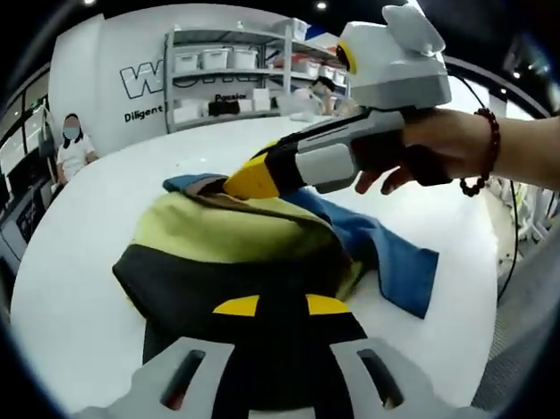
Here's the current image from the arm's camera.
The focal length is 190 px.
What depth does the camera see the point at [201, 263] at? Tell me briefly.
Depth: 11.9 cm.
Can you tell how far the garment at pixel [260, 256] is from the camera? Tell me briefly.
Maybe 13.3 cm.
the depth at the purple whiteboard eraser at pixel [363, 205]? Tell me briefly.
I can't tell, because I don't see any purple whiteboard eraser.
